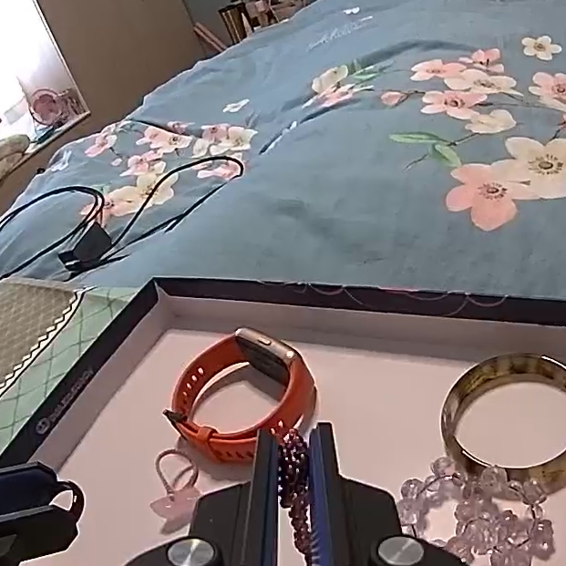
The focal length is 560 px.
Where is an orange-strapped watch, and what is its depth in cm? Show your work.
Pixel: (252, 350)
Edges: (189, 443), (294, 348)
Size in pixels = √((294 − 189)² + (443 − 348)²) = 142 px
Real size ≈ 6.3 cm
Depth = focal length × real size / size in pixels = 560 × 6.3 / 142 = 24.8 cm
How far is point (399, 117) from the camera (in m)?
0.56
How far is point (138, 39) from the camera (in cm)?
244.7
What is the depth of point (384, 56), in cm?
76.7
